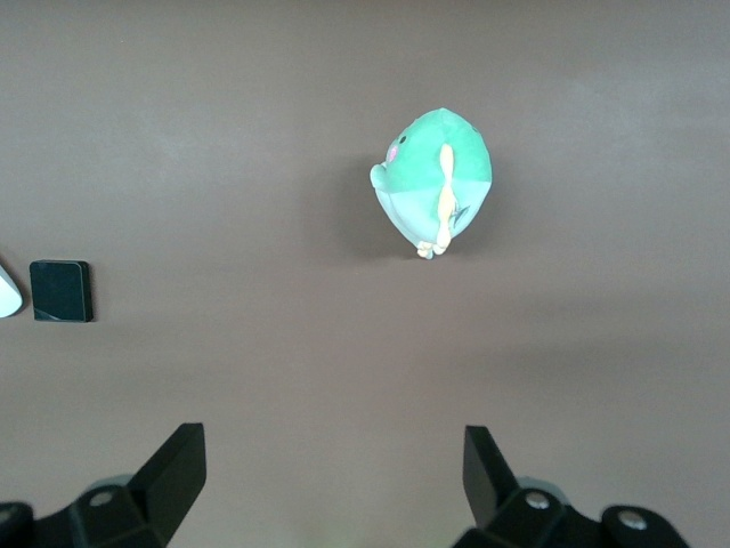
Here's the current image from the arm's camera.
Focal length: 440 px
The scene depth at pixel (321,105) is 562 millimetres.
The distance between the lens and pixel (675,323) is 599 millimetres.
The range from the camera to pixel (270,91) is 560 millimetres.
Pixel (477,441) and pixel (694,228) sit about 601 millimetres from each other.
Pixel (670,27) has a depth from the camera of 539 millimetres.
Checking pixel (477,441) against pixel (694,228), the one with less depth is pixel (477,441).
Measured point to point, pixel (675,323) and pixel (289,403) are 547 millimetres apart.
